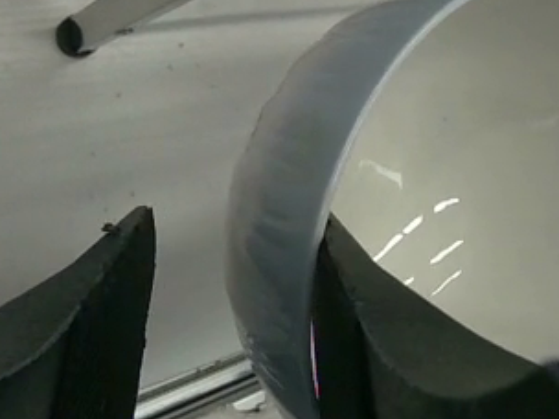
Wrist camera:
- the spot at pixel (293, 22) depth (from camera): 45.9 centimeters
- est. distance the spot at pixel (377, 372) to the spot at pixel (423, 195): 14.4 centimeters
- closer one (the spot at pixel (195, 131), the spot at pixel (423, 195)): The spot at pixel (423, 195)
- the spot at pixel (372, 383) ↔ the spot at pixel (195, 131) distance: 36.2 centimeters
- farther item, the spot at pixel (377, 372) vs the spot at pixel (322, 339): The spot at pixel (322, 339)
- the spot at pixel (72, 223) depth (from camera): 38.3 centimeters
